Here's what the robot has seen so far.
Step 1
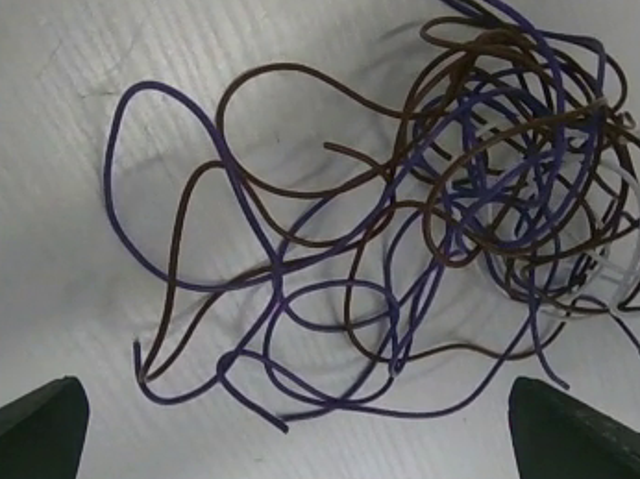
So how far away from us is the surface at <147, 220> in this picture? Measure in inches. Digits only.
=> 8.0
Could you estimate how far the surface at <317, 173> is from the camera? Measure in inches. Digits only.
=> 8.7
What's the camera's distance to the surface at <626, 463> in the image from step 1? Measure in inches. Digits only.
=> 3.7
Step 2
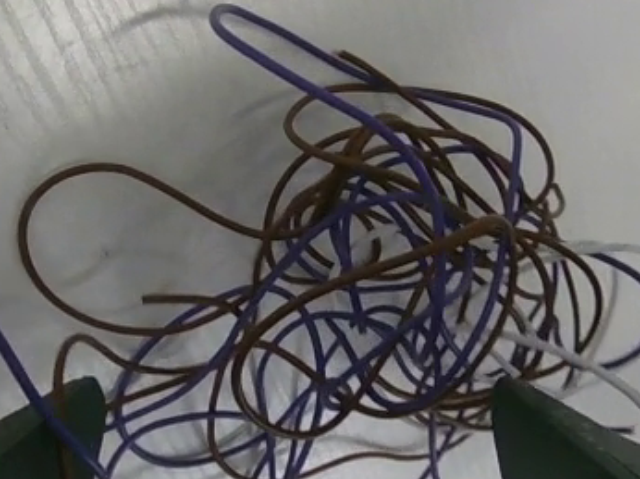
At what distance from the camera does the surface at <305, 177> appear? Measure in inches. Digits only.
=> 7.1
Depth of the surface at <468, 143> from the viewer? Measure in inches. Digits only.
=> 7.4
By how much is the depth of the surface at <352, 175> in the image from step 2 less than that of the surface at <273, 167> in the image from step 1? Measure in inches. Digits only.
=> 1.7
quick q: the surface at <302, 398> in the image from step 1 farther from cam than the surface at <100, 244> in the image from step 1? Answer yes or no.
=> Yes
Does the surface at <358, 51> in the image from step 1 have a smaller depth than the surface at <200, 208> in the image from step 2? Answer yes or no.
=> No
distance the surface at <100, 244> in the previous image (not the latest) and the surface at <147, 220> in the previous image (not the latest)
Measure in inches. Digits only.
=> 0.6
